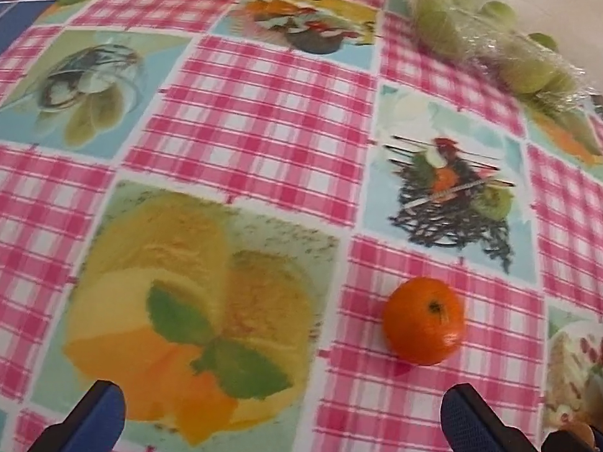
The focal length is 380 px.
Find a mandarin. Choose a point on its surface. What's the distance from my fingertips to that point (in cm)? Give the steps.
Where the fingertips would meet: at (279, 371), depth ~ 13.1 cm
Mandarin: at (424, 321), depth ~ 14.2 cm
Ahead = object depth - fingertip depth = 14.2 - 13.1 = 1.1 cm
Right of the fingertips ~ 5.7 cm
Down from the fingertips ~ -1.5 cm
Distance = sqrt(ahead**2 + right**2 + down**2) = sqrt(1.1**2 + 5.7**2 + (-1.5)**2) = 6.0 cm
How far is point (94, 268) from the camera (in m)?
0.161
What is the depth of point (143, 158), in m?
0.185
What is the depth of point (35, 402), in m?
0.134
